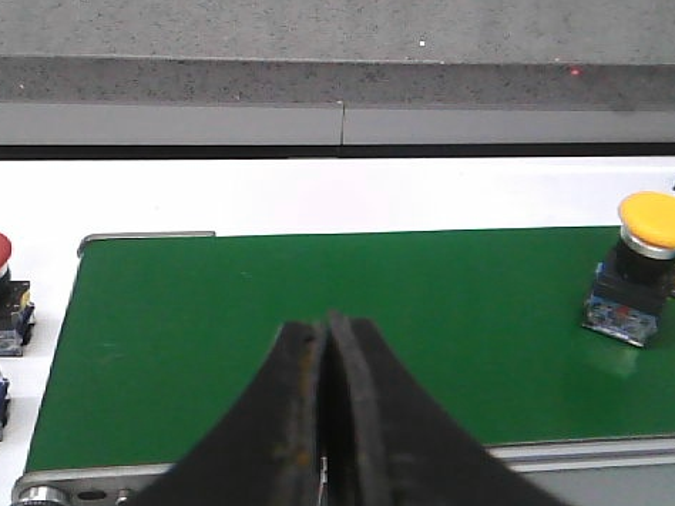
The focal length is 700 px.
- distance to the surface at (473, 285) minus distance to the surface at (392, 465): 33 cm
- the surface at (603, 14) distance to camera: 64 cm
- the surface at (267, 335) depth estimate: 37 cm
- 3D distance between the surface at (460, 483) and the surface at (135, 89): 53 cm
- the surface at (460, 483) z-depth: 7 cm
